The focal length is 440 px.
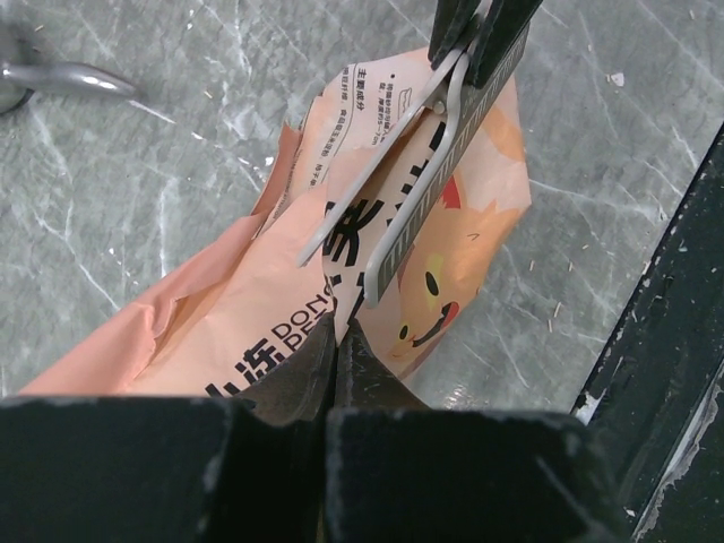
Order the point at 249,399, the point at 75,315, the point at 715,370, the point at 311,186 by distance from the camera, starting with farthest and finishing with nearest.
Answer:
the point at 75,315 > the point at 715,370 > the point at 311,186 > the point at 249,399

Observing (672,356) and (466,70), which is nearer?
(466,70)

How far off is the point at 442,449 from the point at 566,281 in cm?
28.5

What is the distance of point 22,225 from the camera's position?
0.32 m

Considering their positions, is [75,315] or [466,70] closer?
[466,70]

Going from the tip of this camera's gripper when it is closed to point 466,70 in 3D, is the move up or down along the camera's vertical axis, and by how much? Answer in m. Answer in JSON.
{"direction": "up", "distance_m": 0.074}

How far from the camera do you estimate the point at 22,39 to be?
33.1 cm

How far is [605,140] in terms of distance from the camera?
29.4cm

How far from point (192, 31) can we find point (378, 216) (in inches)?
11.11

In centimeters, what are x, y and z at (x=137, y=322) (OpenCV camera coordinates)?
(-8.3, 1.8, 16.5)

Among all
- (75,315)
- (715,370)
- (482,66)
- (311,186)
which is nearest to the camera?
(482,66)

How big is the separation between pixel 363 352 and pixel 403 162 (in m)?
0.06

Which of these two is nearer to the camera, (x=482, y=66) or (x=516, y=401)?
(x=482, y=66)

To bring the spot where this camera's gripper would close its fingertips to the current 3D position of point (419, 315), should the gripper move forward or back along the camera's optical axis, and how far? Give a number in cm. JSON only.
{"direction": "forward", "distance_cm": 3.8}

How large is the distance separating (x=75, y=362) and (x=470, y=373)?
0.717 ft

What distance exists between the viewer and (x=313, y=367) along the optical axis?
3.86 inches

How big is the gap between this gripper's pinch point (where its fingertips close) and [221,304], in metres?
0.05

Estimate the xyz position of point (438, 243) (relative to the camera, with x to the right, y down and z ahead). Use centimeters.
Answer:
(3.3, -1.3, 18.7)

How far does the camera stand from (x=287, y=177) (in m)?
0.22

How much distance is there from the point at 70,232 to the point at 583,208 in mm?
355

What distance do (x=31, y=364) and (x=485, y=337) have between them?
313 mm

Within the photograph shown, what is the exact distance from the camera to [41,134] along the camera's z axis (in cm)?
32.2

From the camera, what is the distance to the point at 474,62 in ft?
0.39

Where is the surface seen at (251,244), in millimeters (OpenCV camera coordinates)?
(-46, -13, 188)

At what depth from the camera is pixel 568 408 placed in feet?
0.92

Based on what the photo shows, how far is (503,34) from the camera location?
0.351ft

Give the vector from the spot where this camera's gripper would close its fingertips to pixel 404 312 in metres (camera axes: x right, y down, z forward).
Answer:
(0.024, -0.002, 0.033)
